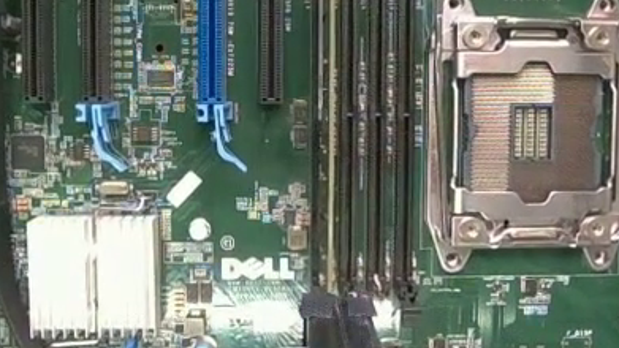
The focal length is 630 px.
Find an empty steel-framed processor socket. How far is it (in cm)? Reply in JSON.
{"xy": [529, 132], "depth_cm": 22.7}
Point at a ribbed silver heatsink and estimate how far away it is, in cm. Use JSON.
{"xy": [92, 271], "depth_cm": 21.6}
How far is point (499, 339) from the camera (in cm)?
23.3
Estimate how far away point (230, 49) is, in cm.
22.5
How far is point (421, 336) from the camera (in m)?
0.231
